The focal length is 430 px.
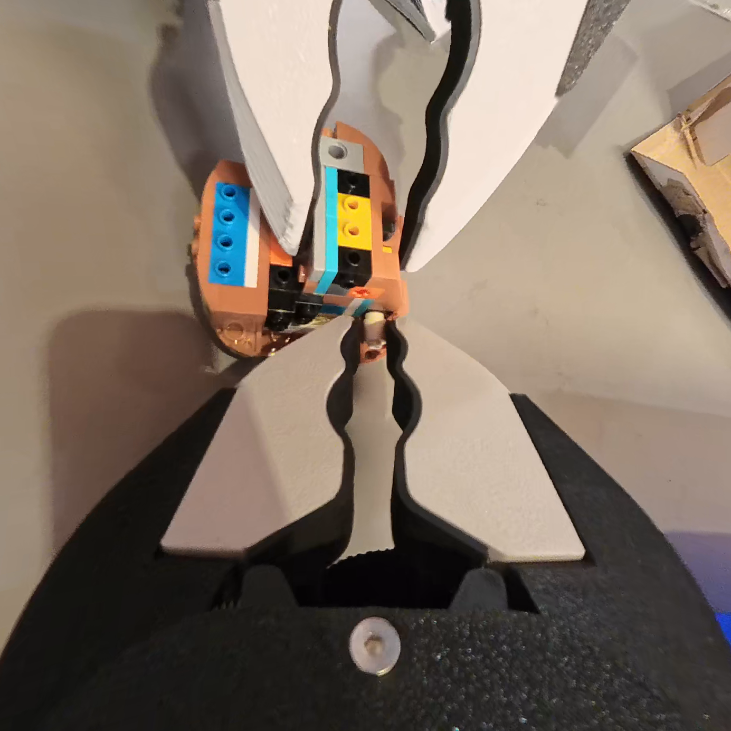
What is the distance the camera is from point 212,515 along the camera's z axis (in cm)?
6.9

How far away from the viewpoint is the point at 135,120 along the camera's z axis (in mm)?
160

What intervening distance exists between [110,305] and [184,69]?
10.5cm

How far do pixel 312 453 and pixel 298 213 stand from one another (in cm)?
6.0

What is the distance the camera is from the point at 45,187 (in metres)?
0.144

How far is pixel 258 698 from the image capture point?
0.155ft

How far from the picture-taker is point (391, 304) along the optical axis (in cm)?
13.0

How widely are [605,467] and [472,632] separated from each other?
17.1 centimetres

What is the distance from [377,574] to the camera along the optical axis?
15.0 centimetres

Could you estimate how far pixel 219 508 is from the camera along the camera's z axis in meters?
0.071

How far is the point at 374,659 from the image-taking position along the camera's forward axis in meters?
0.055

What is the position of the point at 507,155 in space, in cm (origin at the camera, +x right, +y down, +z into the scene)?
(3.5, -5.1, 10.1)

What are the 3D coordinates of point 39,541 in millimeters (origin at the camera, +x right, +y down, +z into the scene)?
(-91, 49, 124)

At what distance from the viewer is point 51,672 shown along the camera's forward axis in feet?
0.172

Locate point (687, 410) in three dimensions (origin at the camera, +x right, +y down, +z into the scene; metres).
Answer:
(0.167, 0.023, 0.217)

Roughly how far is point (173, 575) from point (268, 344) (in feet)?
0.275

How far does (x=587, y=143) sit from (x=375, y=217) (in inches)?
7.81
